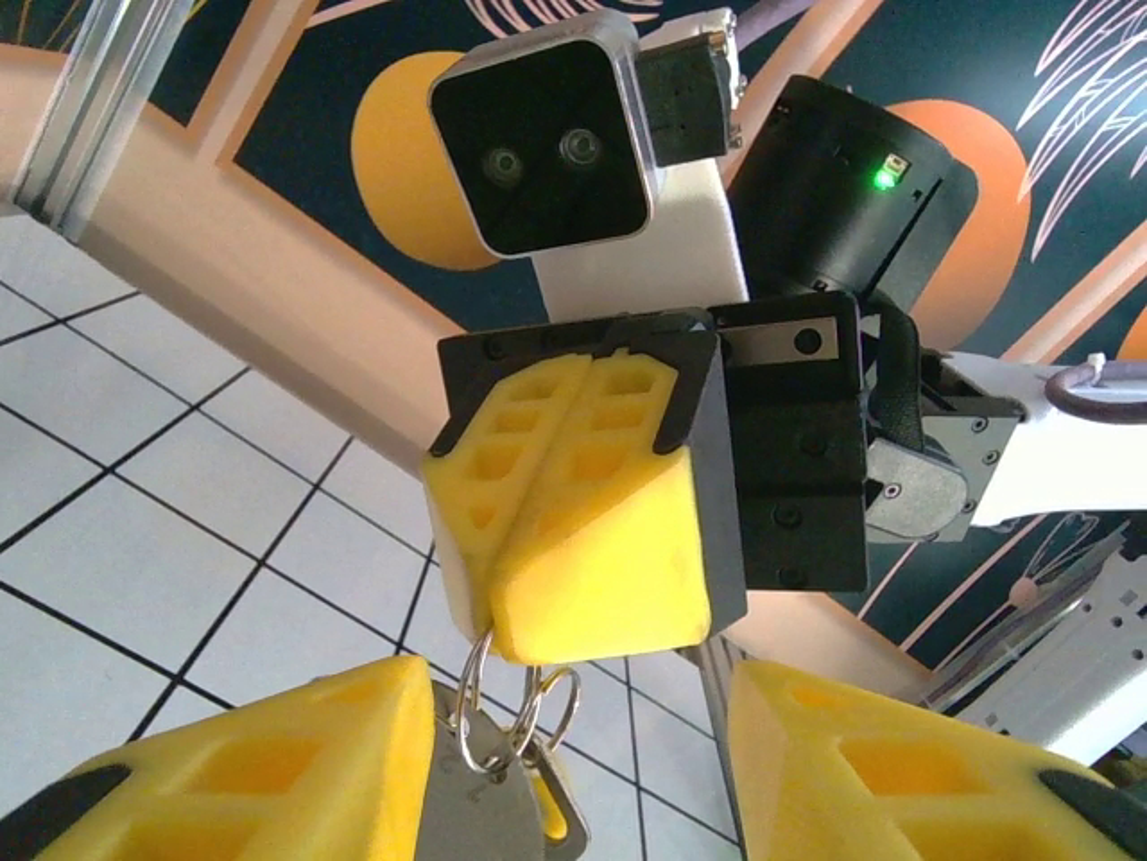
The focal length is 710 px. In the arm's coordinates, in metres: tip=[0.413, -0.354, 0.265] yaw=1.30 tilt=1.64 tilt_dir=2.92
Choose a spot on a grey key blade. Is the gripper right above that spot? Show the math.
Grey key blade: pixel (479, 817)
Going straight down, the gripper lands at: (460, 819)
Error right in the picture ≈ 0.004 m
Error up in the picture ≈ 0.004 m
Picture right, in the arm's axes = (cos(yaw), sin(yaw)) = (cos(1.30), sin(1.30)) = (0.267, 0.964)
Picture up, in the arm's axes = (-sin(yaw), cos(yaw)) = (-0.964, 0.267)
Move = error right * picture right + error up * picture up = 0.004 * (0.267, 0.964) + 0.004 * (-0.964, 0.267) = (-0.003, 0.005) m
Goal = tip + move = (0.413, -0.354) + (-0.003, 0.005) = (0.410, -0.349) m
Length of the move = sqrt((-0.003)^2 + 0.005^2) = 0.006 m
Lined up (within 0.02 m)? 0.006 < 0.02, so yes
